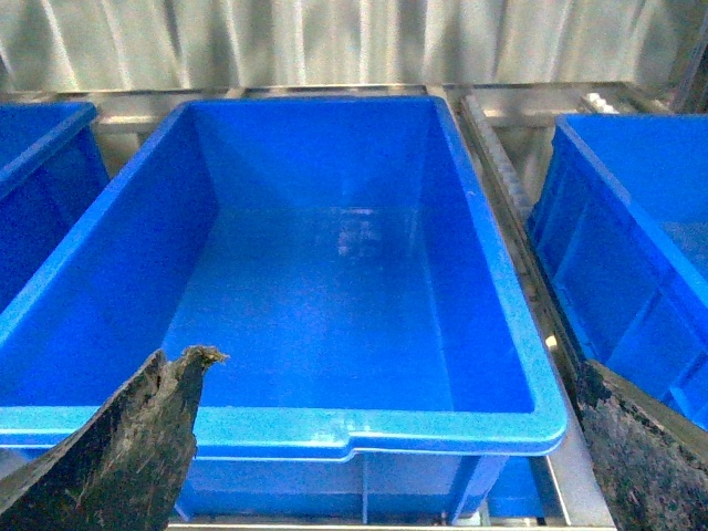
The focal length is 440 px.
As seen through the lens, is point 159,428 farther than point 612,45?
No

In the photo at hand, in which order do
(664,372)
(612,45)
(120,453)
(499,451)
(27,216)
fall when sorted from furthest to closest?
(612,45)
(27,216)
(664,372)
(499,451)
(120,453)

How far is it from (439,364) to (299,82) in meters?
0.90

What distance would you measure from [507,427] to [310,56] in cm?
106.7

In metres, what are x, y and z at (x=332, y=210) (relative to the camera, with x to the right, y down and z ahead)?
(-0.036, -0.097, 0.716)

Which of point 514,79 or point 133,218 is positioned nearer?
point 133,218

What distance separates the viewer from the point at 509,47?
1.04 m

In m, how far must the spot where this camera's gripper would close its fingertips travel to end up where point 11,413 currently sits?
0.25

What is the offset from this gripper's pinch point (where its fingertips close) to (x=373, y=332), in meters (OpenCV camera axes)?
(0.014, 0.049, 0.412)

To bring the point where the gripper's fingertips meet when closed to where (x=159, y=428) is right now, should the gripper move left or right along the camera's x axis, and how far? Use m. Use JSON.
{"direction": "left", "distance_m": 0.044}

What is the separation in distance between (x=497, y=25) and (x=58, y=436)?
44.86 inches

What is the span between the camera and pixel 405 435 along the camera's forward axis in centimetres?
22.7

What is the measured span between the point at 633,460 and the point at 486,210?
338 mm

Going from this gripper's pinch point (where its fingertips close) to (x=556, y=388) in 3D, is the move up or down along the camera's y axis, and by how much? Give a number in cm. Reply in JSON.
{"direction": "down", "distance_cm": 4.4}

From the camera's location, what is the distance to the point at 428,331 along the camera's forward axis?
0.51m

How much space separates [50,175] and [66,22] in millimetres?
745

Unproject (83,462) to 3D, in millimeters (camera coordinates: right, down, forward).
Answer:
(-42, 30, 68)

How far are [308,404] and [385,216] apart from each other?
0.35 m

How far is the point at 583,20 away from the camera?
98.8 cm

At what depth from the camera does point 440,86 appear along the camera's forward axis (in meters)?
1.07

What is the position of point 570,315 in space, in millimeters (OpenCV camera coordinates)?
(245, 51, 498)

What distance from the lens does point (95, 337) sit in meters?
0.36

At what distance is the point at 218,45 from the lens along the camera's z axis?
106.3cm

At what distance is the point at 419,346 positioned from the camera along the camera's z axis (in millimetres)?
497

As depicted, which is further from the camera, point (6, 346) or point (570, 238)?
point (570, 238)

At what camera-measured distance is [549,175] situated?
1.885 ft

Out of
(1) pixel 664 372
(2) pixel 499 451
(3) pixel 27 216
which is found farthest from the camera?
(3) pixel 27 216
